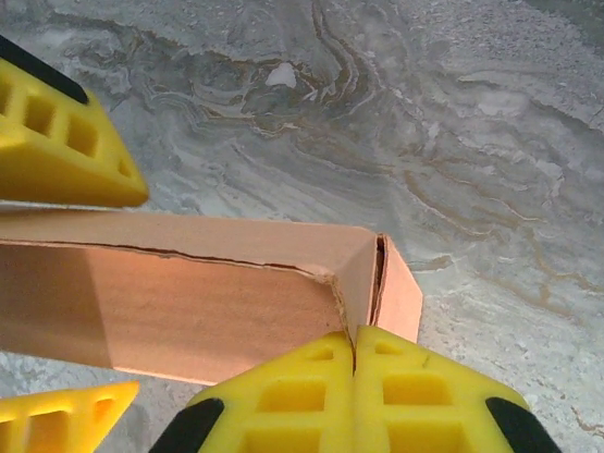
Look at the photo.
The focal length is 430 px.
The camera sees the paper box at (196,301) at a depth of 104mm.
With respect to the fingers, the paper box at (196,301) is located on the left.
